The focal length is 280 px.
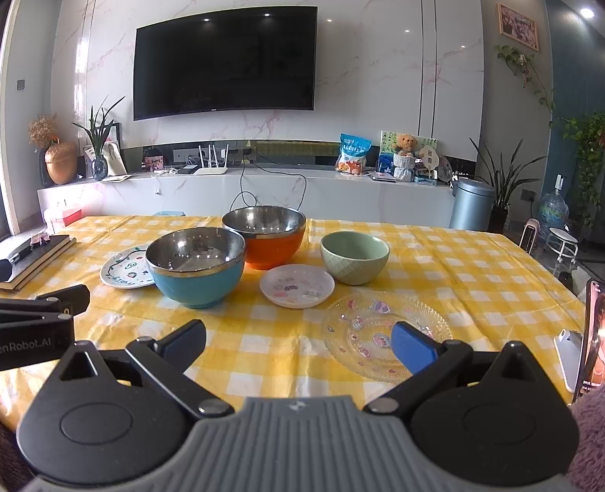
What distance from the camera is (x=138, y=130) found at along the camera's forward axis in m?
1.662

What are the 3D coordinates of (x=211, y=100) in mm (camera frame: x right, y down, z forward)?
(-542, -879, 1518)

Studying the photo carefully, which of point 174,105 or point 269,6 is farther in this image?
point 174,105

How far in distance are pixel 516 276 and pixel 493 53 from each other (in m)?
1.969

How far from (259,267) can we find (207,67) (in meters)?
1.585

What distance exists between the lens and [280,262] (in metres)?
0.412

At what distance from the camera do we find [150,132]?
1.674 m

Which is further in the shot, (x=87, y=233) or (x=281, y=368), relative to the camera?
(x=87, y=233)

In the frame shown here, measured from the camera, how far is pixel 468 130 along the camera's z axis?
1.606 meters

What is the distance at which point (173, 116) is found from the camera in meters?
1.626

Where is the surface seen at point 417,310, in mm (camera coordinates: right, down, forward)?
(144, 81, 336)

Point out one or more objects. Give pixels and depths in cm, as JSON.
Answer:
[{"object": "yellow checked table", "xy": [458, 264], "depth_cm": 46.1}]

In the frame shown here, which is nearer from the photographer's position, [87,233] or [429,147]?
[87,233]

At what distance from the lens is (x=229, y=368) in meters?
0.247

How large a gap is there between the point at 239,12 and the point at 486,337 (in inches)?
74.57

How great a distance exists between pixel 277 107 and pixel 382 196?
794 mm

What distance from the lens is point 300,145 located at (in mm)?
1744

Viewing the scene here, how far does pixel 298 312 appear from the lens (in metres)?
0.334
